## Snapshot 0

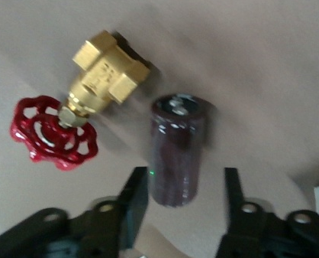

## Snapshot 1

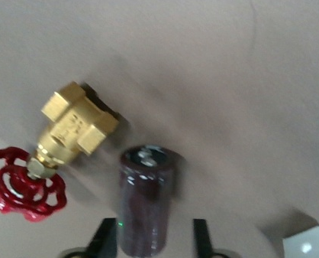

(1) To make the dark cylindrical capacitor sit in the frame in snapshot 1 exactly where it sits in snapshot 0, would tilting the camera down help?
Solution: yes
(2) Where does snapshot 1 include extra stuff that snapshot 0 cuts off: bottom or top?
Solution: top
